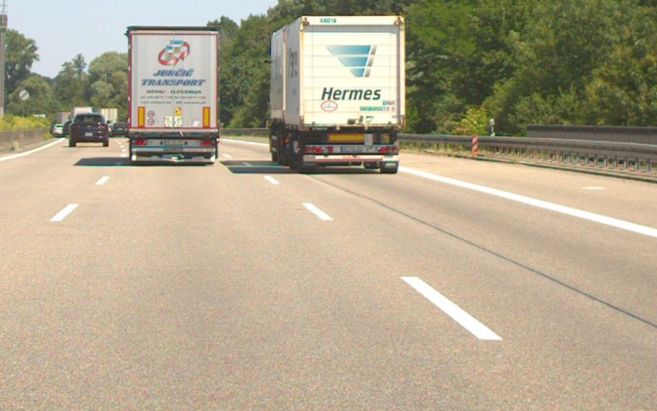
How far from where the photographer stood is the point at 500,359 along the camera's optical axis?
15908mm

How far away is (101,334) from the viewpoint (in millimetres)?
17529

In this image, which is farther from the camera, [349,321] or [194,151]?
[194,151]

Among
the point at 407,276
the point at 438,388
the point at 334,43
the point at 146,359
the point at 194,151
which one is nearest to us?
the point at 438,388

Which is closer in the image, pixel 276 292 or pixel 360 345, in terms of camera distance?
pixel 360 345

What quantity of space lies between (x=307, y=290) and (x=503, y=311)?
290cm

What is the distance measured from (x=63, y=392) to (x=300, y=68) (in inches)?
2101

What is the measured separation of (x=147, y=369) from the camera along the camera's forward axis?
1517 centimetres

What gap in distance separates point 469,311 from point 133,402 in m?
6.52

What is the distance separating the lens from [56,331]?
1773 cm

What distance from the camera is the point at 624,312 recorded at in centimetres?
1967

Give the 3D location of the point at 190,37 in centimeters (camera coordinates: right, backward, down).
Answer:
(-378, -6692, -456)

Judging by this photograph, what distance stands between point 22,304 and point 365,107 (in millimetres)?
38516

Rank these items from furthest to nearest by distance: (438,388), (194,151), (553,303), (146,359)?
(194,151), (553,303), (146,359), (438,388)

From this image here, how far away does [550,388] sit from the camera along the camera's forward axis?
1418 cm

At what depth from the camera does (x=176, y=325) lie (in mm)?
18281

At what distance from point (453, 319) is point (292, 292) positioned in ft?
9.87

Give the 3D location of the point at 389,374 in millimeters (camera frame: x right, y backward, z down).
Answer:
(373, -15053, 1028)

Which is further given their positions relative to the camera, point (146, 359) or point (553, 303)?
point (553, 303)

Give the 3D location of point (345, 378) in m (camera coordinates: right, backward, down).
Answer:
(0.10, -14.67, 1.02)

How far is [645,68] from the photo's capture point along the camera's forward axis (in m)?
75.8

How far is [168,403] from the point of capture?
43.5 ft

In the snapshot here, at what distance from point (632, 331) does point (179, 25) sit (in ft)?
164
